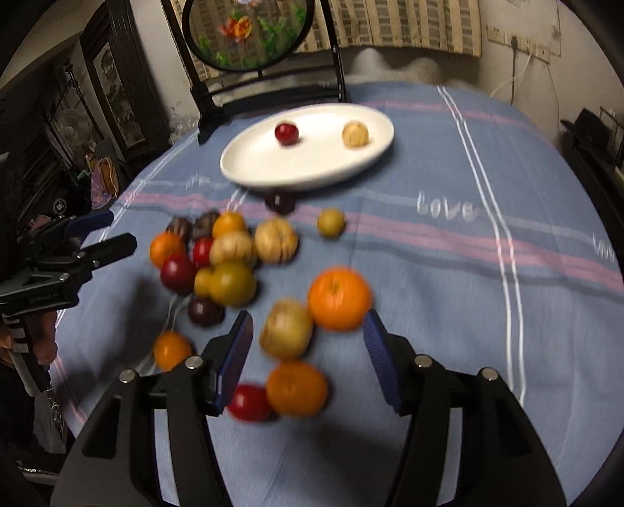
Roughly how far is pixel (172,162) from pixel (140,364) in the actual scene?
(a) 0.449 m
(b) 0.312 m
a

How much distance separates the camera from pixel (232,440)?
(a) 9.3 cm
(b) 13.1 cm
b

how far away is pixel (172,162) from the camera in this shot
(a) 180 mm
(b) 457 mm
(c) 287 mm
b

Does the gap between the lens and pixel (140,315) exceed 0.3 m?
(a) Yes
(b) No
b

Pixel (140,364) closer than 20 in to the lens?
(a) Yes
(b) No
a

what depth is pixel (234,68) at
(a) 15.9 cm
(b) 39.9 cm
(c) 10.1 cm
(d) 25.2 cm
b

